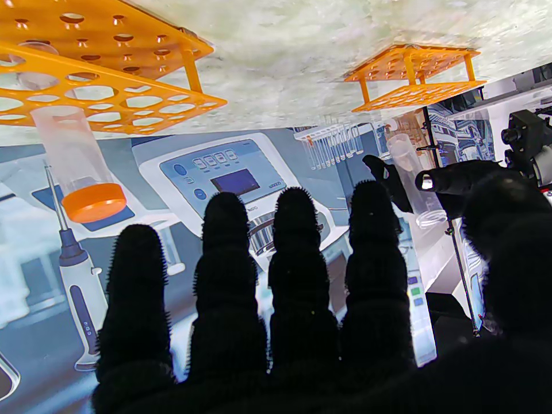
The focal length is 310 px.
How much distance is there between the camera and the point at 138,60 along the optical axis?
0.266 m

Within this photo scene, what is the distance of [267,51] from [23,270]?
0.510 m

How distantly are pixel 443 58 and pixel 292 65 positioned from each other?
25.1cm

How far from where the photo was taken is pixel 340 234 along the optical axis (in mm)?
1133

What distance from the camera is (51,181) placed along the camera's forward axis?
56.1 cm

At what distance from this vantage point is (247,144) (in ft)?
2.925

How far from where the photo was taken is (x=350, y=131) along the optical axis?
127.3cm

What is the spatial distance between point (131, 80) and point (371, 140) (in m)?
1.243

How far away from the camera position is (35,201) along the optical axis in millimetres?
544

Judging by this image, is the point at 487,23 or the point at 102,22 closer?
the point at 102,22

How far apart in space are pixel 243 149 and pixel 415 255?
3.161 feet

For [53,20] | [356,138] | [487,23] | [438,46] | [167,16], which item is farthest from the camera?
[356,138]

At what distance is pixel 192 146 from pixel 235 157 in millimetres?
123

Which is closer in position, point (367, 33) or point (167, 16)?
point (167, 16)

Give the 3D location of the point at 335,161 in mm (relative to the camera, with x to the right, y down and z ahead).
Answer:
(236, -179, 1219)

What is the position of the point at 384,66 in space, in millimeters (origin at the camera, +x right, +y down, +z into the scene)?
(152, -196, 427)

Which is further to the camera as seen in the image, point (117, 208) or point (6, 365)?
point (6, 365)

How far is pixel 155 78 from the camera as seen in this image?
0.995 feet

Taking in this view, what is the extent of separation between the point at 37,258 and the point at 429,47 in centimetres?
67.8

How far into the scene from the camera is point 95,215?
211 millimetres

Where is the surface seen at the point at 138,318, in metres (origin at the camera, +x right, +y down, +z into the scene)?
(-0.039, 0.032, 0.093)

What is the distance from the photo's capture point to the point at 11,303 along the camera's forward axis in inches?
19.78

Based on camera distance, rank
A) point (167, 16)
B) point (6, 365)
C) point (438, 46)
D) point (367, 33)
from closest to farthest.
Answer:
1. point (167, 16)
2. point (367, 33)
3. point (438, 46)
4. point (6, 365)
